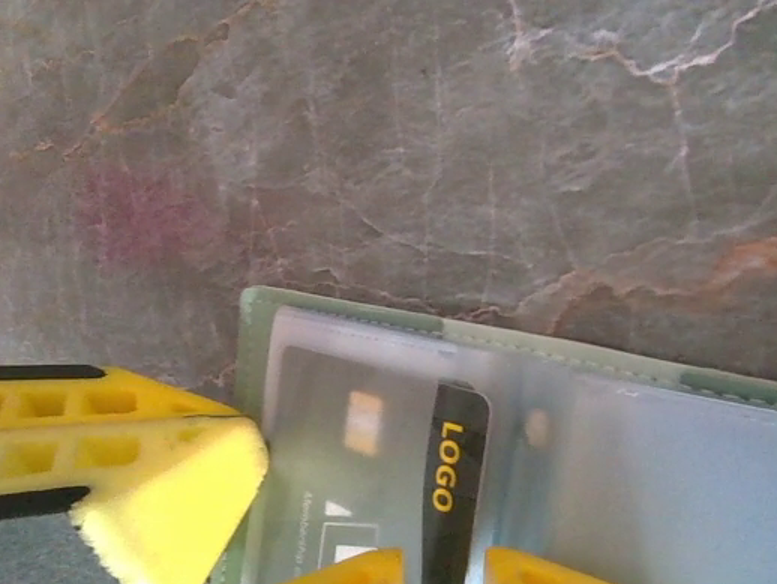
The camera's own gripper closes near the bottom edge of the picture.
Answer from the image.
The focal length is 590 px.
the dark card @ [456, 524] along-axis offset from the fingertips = 0.012 m
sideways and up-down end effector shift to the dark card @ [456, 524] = right 0.002 m, up 0.000 m
